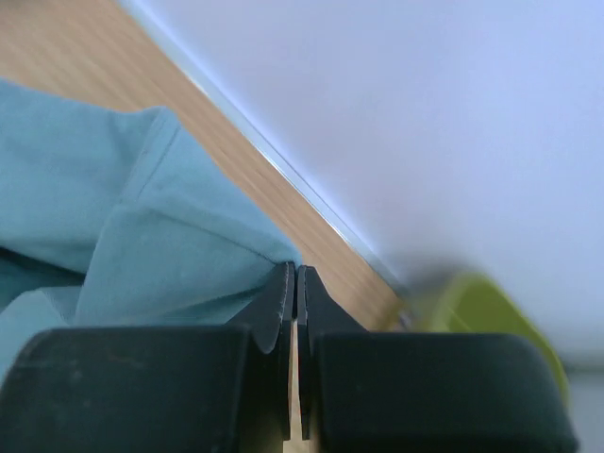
Is the surface at [176, 185] further away from the camera than the surface at [384, 335]? Yes or no? yes
The surface at [369, 401] vs the surface at [368, 312]: is the first one farther from the camera? Yes or no? no
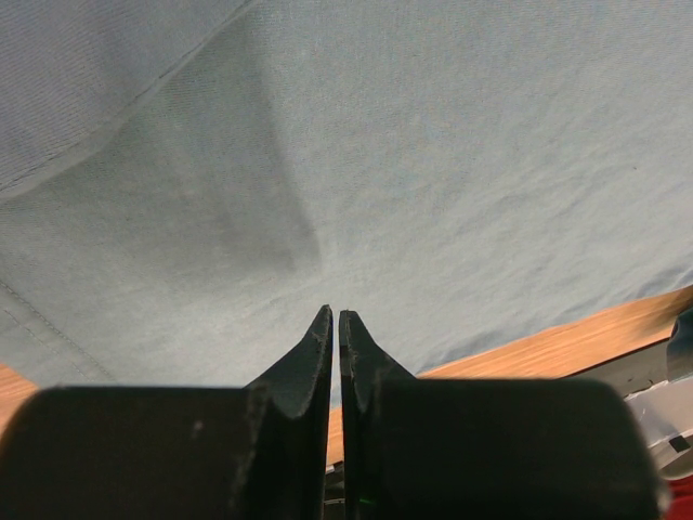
Is the surface at [35, 111] further away from the camera than the surface at [115, 330]? Yes or no? no
The surface at [677, 223] vs the surface at [143, 295]: is the first one farther from the camera? Yes or no? yes
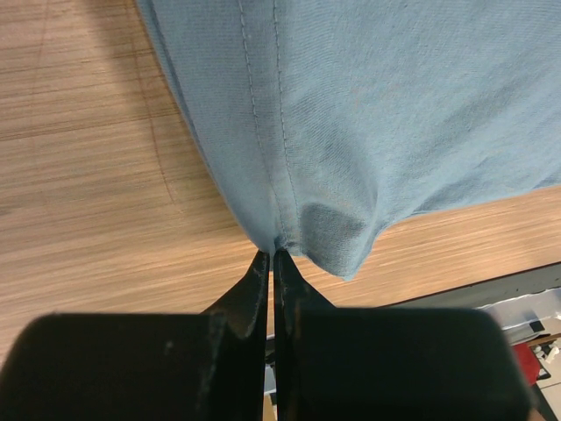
Is the surface at [503, 68] further away from the camera than the surface at [393, 306]? Yes or no? no
The surface at [462, 26] vs the surface at [411, 143]: is the first one farther from the camera? Yes or no? no
